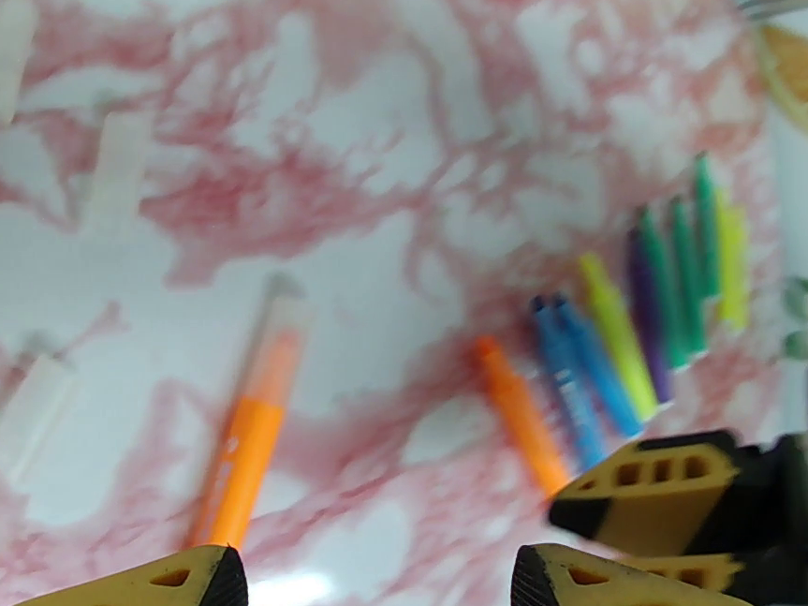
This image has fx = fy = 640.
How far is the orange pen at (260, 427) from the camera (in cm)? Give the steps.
Physical span ≈ 1.7 cm
Edge pixels: (230, 417), (278, 433)
Span in pixels = √((278 − 230)² + (433 − 417)²) = 51 px
Distance from the camera = focal length × physical span / span in pixels = 640 × 1.7 / 51 = 21.3 cm
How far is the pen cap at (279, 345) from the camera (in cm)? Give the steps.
Physical span ≈ 3.8 cm
Edge pixels: (262, 401), (295, 296)
Span in pixels = √((295 − 262)² + (401 − 296)²) = 110 px
Distance from the camera = focal length × physical span / span in pixels = 640 × 3.8 / 110 = 22.1 cm
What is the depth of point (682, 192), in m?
0.443
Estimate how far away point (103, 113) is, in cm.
17.7
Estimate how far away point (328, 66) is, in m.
0.234
